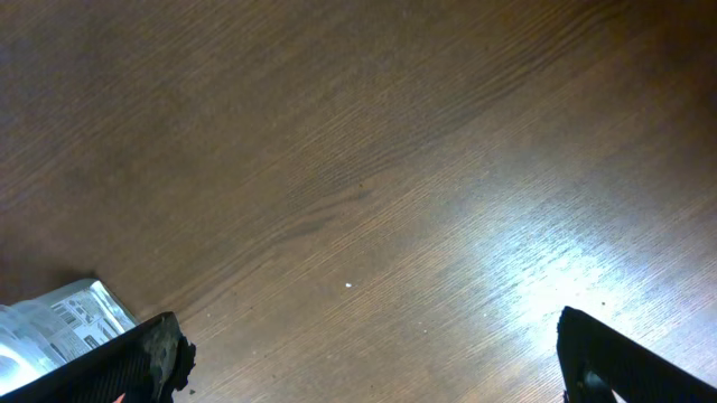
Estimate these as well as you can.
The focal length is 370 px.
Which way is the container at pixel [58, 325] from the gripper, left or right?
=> Left.
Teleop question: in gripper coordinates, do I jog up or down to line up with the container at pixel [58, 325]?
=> Down.
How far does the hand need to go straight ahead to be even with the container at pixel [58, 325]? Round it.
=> Approx. 12 cm.
